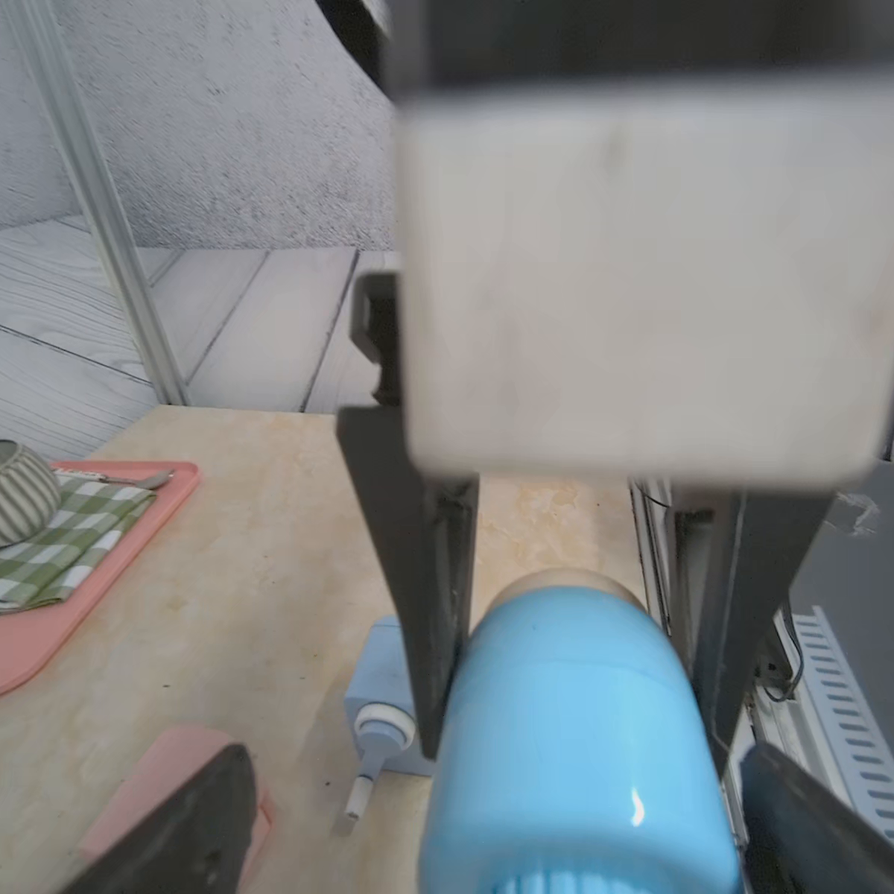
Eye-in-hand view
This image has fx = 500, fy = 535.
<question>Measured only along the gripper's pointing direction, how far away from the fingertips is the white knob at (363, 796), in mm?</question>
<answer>123mm</answer>
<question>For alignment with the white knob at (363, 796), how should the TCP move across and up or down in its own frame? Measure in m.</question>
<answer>Left by 0.072m / down by 0.208m</answer>
